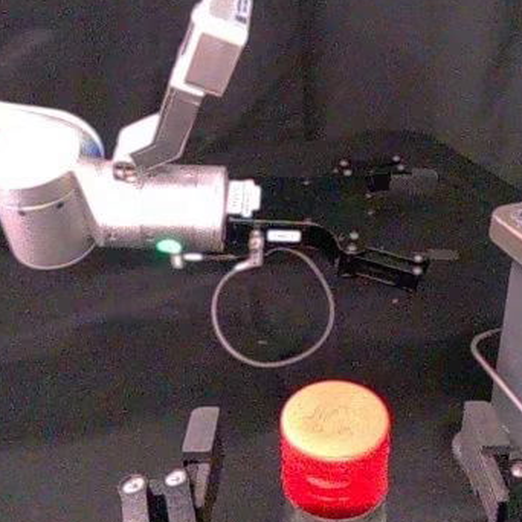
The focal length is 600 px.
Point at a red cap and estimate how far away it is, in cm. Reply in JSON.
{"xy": [335, 444], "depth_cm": 15.0}
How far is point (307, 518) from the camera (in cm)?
16.1
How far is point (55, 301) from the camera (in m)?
0.504
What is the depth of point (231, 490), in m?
0.339
